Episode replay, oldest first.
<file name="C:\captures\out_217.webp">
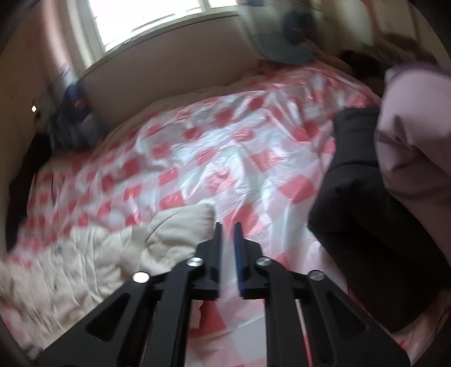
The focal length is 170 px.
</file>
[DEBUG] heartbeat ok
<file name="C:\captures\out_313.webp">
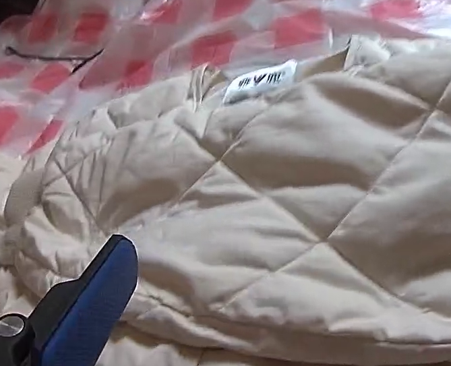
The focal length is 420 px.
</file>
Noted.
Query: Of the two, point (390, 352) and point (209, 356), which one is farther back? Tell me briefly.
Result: The more distant is point (209, 356).
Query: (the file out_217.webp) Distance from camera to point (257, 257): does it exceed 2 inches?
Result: yep
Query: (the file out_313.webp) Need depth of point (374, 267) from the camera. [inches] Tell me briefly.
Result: 7.7 inches.
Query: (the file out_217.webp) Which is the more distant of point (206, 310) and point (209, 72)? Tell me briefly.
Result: Point (209, 72) is the more distant one.
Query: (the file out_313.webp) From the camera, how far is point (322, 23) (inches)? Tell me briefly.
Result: The depth is 16.1 inches.
